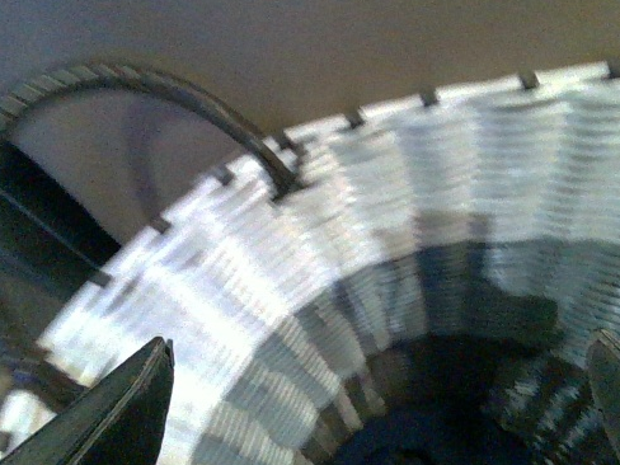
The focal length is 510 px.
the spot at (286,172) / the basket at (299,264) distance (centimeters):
7.1
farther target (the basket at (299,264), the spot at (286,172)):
basket at (299,264)
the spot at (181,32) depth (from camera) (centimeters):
20.6
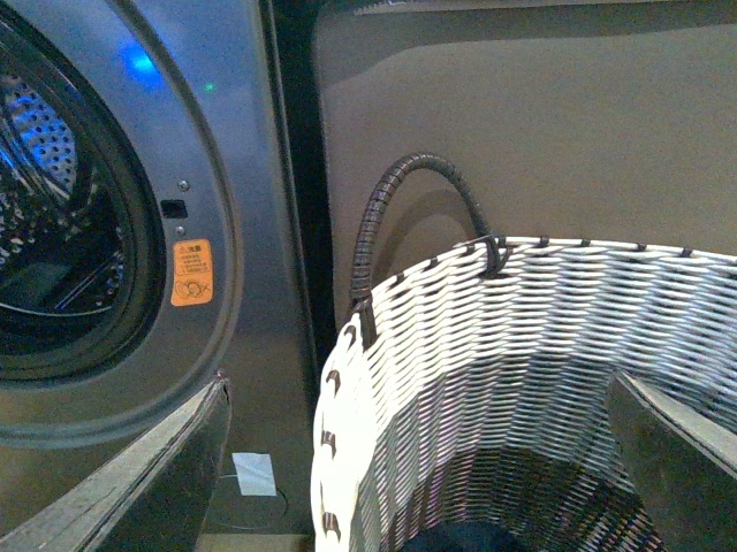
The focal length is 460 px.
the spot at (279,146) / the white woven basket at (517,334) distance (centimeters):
25.7
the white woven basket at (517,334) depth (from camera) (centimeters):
40.9
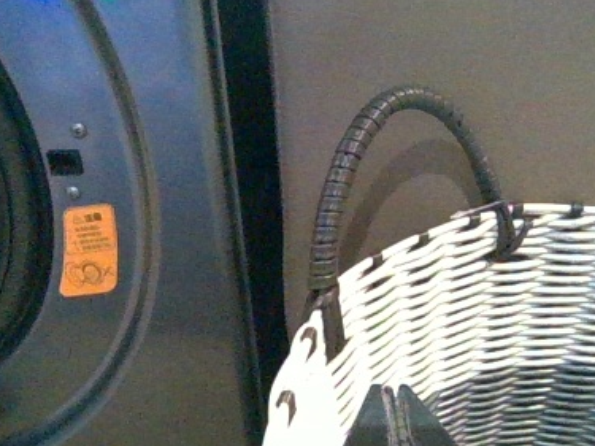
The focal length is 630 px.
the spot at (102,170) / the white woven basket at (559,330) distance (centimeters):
29.4
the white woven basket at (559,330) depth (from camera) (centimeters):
39.3
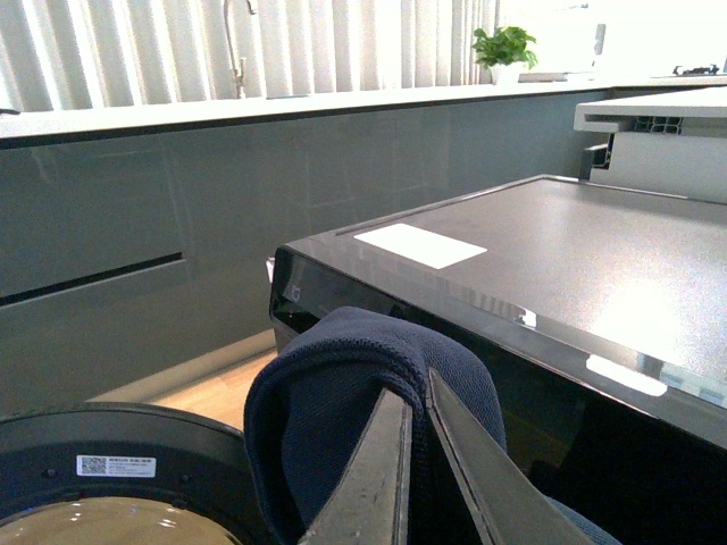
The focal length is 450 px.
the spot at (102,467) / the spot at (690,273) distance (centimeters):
60.7
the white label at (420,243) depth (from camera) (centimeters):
48.9
